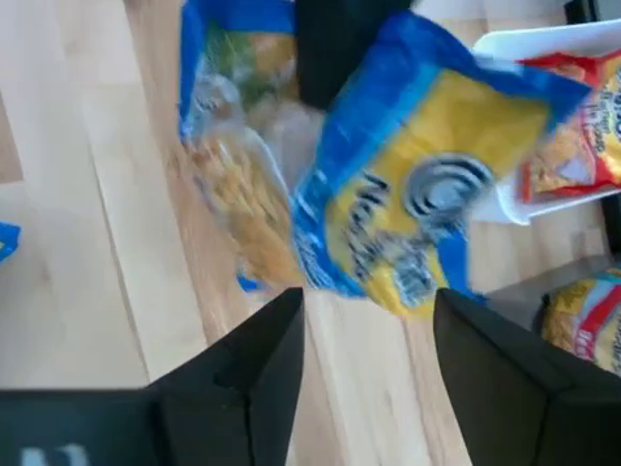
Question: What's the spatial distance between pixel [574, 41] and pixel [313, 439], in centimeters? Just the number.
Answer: 38.9

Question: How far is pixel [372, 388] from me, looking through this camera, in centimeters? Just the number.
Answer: 35.0

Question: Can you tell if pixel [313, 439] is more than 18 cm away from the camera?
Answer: yes

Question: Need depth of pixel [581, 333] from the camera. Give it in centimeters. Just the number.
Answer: 34.6

